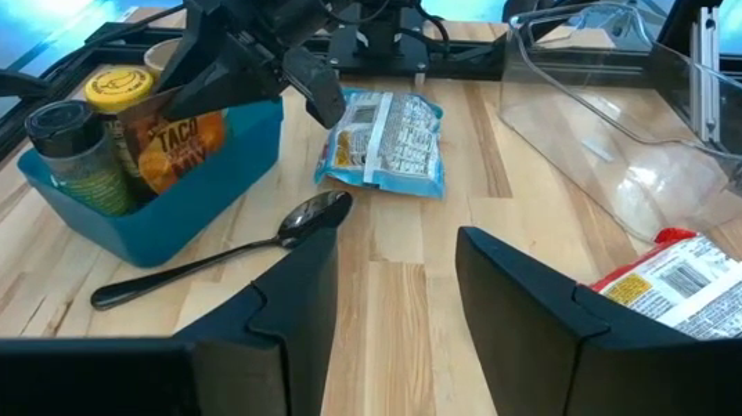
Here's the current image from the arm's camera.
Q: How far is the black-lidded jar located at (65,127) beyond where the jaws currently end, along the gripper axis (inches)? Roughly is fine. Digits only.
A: 8
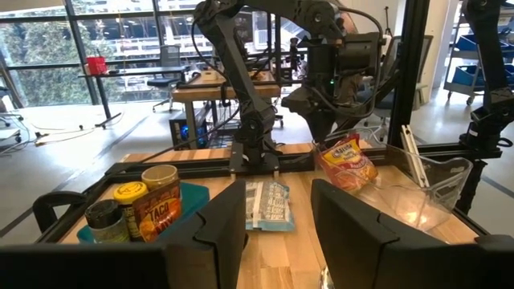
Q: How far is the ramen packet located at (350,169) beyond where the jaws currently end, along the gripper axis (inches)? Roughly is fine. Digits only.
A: 15
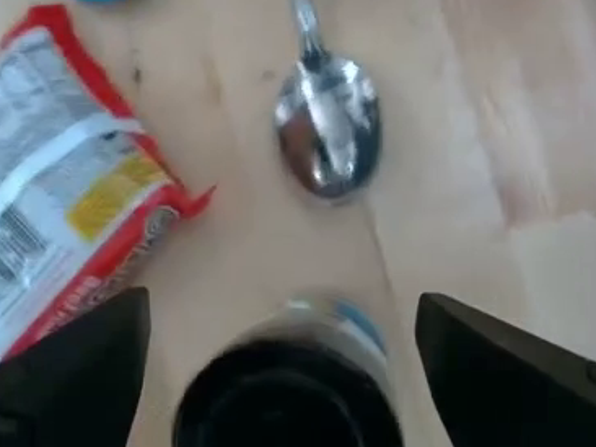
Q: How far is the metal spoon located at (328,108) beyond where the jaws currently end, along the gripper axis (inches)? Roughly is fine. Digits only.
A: 4
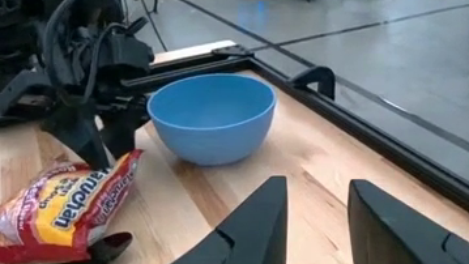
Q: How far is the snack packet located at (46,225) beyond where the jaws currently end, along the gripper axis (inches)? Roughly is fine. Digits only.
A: 8
